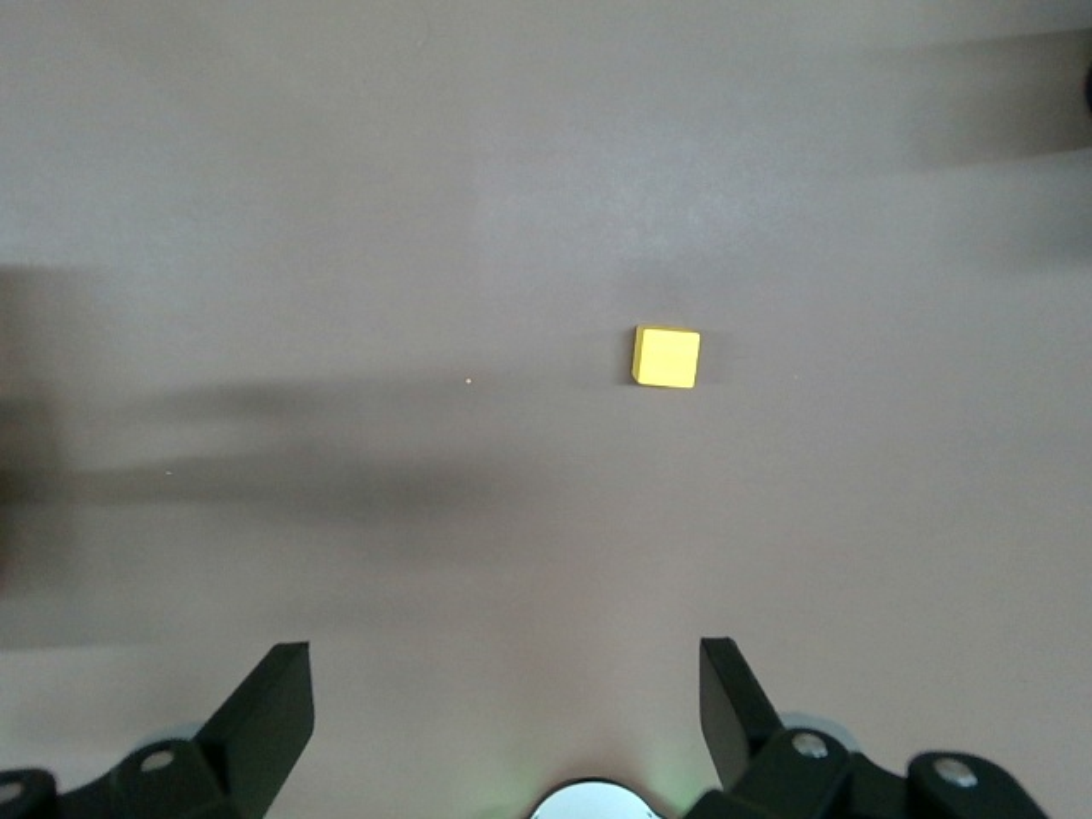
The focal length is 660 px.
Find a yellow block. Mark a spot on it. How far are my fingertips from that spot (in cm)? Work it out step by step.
Where the fingertips would meet: pixel (506, 652), depth: about 16.4 cm
Yellow block: pixel (666, 350), depth: about 57.9 cm
Forward = object depth - fingertip depth = 57.9 - 16.4 = 41.5 cm
Right of the fingertips: about 11.2 cm
Down from the fingertips: about -11.4 cm
Total distance = sqrt(forward^2 + right^2 + down^2) = sqrt(41.5^2 + 11.2^2 + (-11.4)^2) = 44.5 cm
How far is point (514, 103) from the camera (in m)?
0.581
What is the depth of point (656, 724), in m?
0.713
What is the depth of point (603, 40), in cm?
57.0
